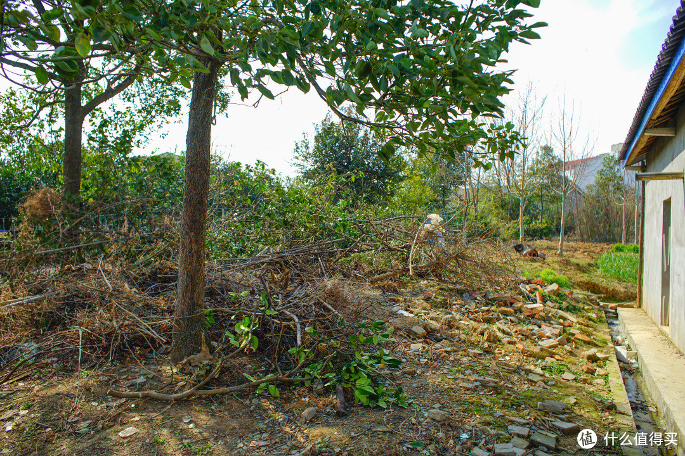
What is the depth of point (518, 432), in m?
3.129
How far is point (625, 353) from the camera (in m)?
5.641
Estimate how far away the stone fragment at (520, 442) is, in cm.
297.5
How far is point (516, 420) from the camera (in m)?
3.326
